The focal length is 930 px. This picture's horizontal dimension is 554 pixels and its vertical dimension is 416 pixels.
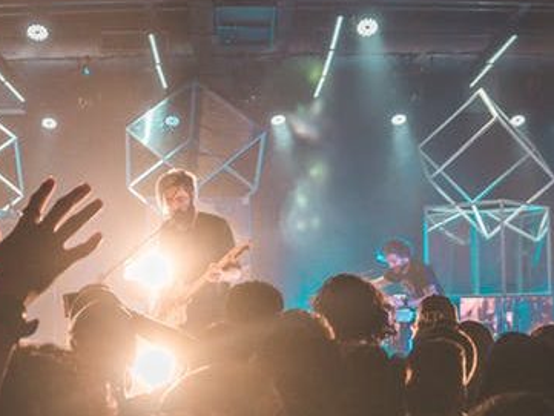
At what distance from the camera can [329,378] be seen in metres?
2.67

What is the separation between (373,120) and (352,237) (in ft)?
6.83

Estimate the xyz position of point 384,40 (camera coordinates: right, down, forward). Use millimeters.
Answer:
(1642, -2567, 14467)

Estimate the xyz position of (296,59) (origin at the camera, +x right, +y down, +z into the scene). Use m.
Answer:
(0.32, -2.49, 15.66)

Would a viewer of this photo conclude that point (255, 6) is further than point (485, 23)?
No

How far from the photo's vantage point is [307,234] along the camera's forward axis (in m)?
16.5

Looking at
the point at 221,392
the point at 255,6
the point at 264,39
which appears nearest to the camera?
the point at 221,392

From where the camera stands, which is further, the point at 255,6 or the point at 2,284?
the point at 255,6

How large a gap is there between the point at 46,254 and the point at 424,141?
14.7 metres

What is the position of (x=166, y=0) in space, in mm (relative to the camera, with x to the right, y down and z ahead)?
(-1274, -2373, 10679)

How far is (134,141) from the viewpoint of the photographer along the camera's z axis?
16.0 meters

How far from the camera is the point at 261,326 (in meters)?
3.19

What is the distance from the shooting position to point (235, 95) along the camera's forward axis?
611 inches

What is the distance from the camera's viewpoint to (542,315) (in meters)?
13.2

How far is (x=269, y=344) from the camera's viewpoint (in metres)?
2.80

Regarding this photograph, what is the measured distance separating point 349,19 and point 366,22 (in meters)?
1.18

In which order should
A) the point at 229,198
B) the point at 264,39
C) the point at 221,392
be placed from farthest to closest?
the point at 229,198 → the point at 264,39 → the point at 221,392

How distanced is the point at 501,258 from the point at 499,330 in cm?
290

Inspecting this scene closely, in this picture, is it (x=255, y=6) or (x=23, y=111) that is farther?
(x=23, y=111)

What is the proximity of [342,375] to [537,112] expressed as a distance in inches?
560

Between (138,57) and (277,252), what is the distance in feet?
13.6

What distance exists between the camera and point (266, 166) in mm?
16430

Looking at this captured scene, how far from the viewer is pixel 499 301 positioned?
13175mm
